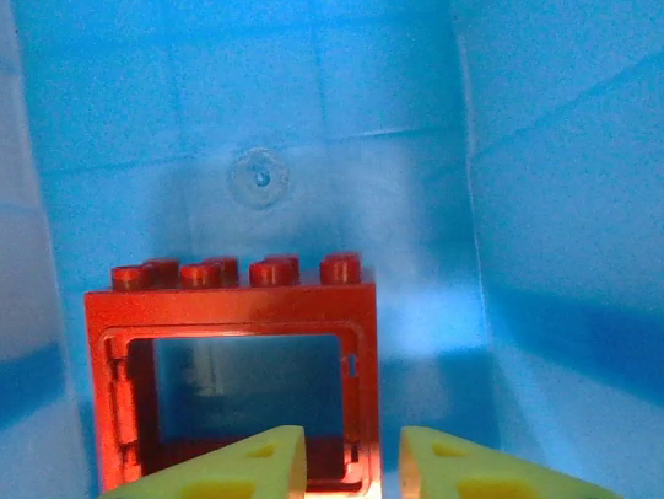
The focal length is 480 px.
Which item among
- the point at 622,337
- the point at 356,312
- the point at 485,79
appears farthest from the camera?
the point at 485,79

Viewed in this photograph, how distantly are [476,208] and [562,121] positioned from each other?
0.159 feet

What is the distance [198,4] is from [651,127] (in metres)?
0.121

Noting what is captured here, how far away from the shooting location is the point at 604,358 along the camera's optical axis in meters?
0.090

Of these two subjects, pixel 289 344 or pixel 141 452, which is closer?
pixel 141 452

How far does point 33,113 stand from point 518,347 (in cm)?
14.9

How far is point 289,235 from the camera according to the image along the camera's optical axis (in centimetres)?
14.2

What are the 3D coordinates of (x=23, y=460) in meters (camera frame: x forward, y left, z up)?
(0.117, 0.076, -0.052)

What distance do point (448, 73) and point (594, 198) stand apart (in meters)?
0.071

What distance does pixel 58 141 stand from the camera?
13.8cm

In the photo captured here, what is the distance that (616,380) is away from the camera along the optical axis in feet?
0.284

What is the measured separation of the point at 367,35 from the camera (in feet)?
0.466

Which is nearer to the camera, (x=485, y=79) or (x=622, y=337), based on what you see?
(x=622, y=337)

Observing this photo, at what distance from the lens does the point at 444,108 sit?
0.469ft

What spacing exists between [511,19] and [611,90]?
0.042 meters

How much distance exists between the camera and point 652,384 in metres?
0.078

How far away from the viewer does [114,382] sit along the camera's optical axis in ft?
0.369

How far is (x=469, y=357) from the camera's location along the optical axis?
0.144 meters

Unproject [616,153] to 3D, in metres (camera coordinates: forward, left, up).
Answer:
(0.081, -0.049, 0.016)

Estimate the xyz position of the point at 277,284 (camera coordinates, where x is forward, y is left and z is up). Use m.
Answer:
(0.110, 0.012, -0.008)

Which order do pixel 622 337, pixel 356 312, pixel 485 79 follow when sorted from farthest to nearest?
pixel 485 79 > pixel 356 312 > pixel 622 337

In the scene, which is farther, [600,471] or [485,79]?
[485,79]

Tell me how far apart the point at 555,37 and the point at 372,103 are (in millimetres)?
57
